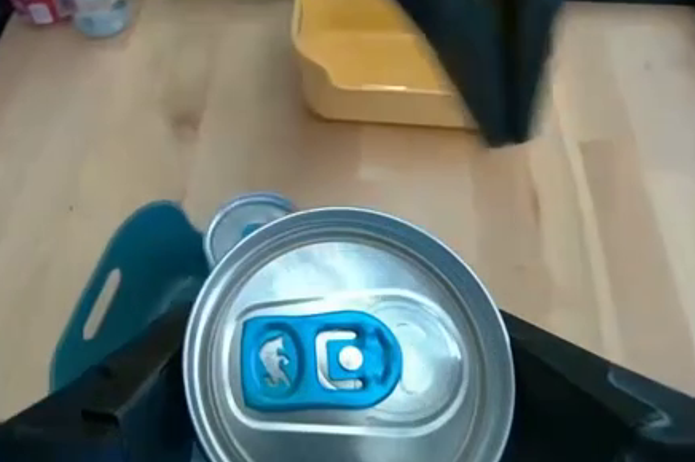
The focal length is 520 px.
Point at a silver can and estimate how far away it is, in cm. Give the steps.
Position in the image: (346, 354)
Edge pixels: (184, 369), (512, 369)
Size in pixels = 512 - 184 = 328 px
True size ≈ 5.2 cm
Depth = focal length * true size / size in pixels = 520 * 5.2 / 328 = 8.2 cm
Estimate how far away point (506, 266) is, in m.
0.390
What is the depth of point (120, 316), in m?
0.342
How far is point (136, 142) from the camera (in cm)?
46.1
